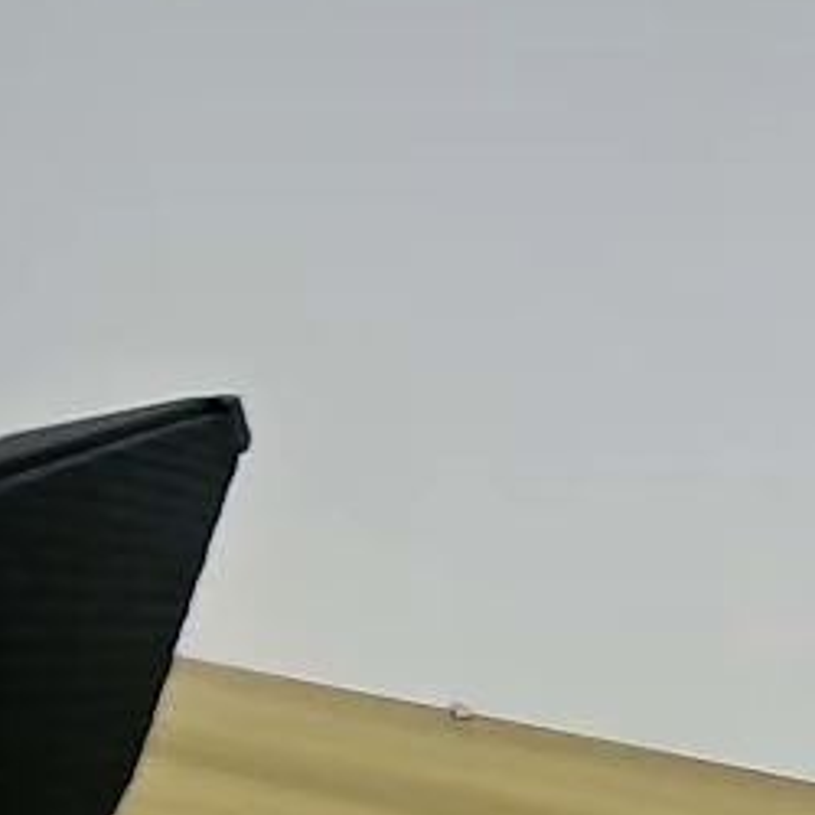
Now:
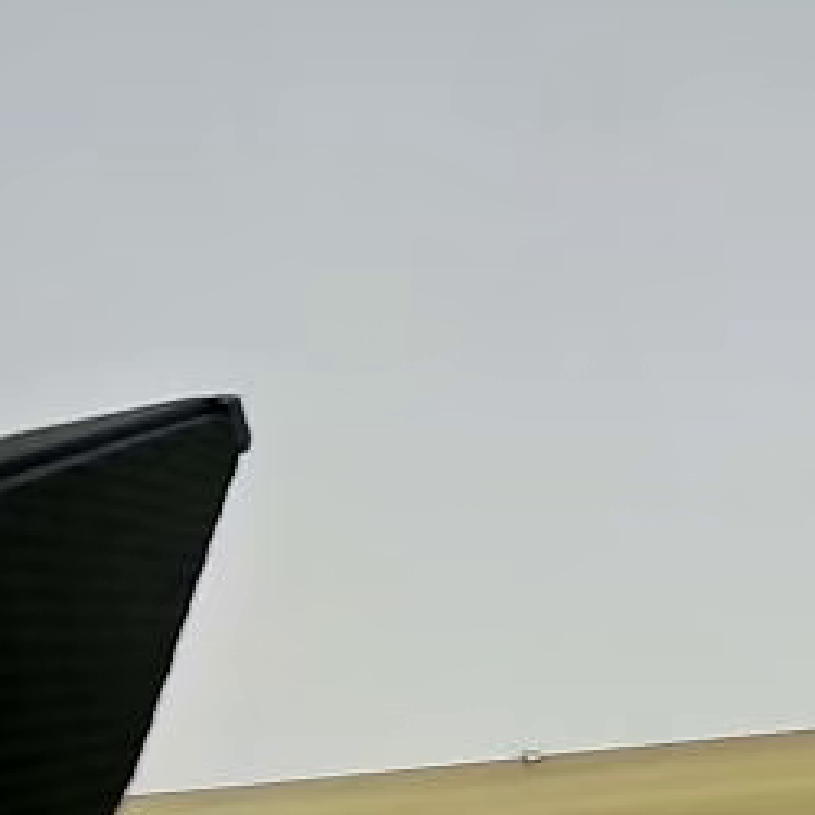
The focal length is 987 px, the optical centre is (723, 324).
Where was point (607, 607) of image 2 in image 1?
[570, 584]
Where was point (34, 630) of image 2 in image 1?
on the gripper
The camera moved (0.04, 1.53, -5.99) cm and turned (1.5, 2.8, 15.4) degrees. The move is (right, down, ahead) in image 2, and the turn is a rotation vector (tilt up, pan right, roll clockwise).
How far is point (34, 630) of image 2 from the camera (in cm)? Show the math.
Same point in image 1: it moves with the camera, so can't triangulate
Estimated depth ~ 6.7 cm
